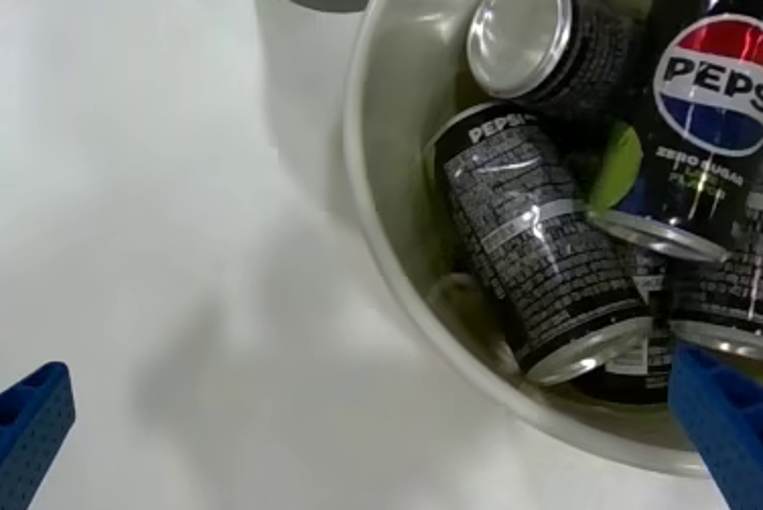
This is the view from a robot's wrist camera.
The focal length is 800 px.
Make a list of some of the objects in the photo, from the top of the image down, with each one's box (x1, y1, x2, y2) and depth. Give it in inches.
1. black pepsi can: [426, 104, 649, 386]; 11.2 in
2. black pepsi can: [574, 244, 674, 406]; 12.1 in

